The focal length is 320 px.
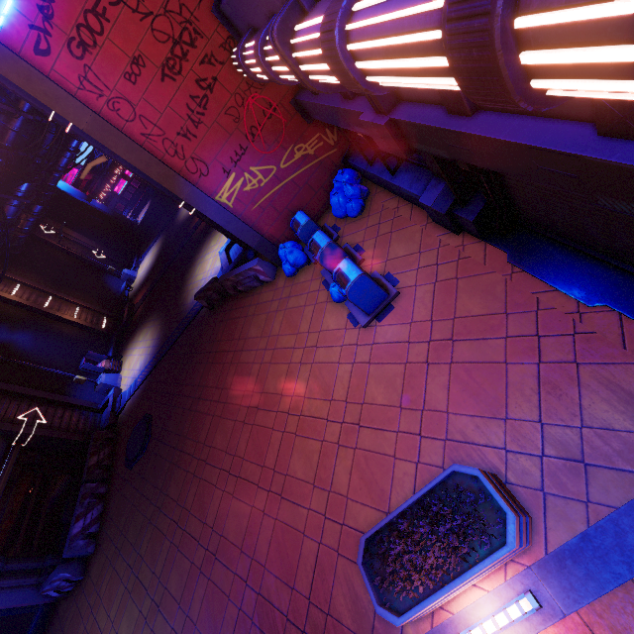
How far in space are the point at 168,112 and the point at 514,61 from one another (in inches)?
342

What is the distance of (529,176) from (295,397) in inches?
256

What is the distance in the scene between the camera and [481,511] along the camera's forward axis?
394 cm

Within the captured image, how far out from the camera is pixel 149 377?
15.6 metres

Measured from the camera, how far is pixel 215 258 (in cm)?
1631

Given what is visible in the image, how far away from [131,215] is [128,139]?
52262mm

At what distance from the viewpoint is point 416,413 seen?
5.76 metres

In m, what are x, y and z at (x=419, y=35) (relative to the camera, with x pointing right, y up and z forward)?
(0.65, 1.79, 2.01)

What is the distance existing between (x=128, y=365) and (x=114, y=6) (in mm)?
16824

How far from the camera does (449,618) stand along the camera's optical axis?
4266 mm

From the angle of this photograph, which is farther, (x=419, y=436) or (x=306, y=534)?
(x=306, y=534)

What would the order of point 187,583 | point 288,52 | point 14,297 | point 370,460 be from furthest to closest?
point 14,297 → point 187,583 → point 370,460 → point 288,52

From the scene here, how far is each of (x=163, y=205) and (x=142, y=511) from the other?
31281 mm

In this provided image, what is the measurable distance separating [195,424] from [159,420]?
301 cm

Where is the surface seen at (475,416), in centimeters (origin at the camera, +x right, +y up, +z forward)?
(255, -160, 508)

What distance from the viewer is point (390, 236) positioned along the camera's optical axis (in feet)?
26.8

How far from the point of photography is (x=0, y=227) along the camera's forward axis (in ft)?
44.0

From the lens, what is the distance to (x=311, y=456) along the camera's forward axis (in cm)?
695

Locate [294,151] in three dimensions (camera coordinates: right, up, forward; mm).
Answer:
(-660, 4915, 9391)

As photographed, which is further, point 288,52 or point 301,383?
point 301,383

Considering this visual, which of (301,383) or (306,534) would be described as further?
(301,383)

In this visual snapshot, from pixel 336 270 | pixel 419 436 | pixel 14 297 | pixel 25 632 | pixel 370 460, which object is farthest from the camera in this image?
pixel 14 297

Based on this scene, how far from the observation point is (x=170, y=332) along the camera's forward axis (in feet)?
53.1
